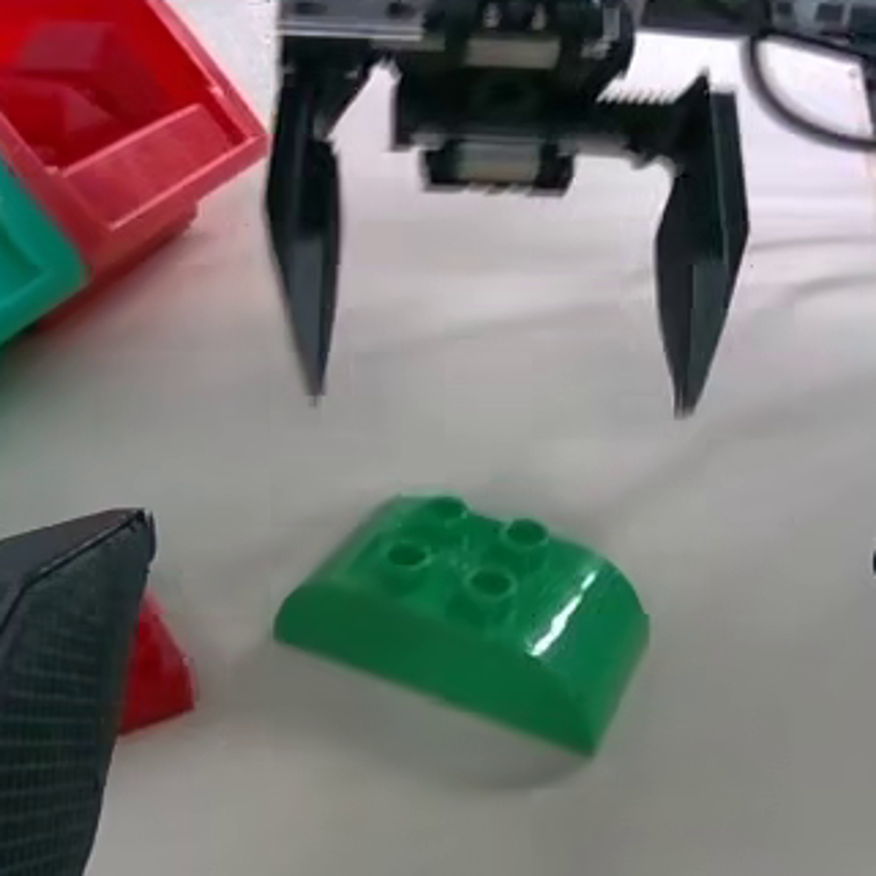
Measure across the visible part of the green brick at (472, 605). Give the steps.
Physical size ≈ 5.7 cm
Opposite edges: (333, 552), (633, 668)
Size in the image = √((633 − 333)² + (668 − 552)²) = 322 px
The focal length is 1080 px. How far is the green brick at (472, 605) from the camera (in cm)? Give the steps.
Depth = focal length × physical size ÷ size in the image = 1080 × 5.7 ÷ 322 = 19.1 cm
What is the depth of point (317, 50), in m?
0.221
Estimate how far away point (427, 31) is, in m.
0.218
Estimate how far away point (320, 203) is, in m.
0.237
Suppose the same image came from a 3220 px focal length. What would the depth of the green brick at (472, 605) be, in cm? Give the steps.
Depth = focal length × physical size ÷ size in the image = 3220 × 5.7 ÷ 322 = 57.0 cm
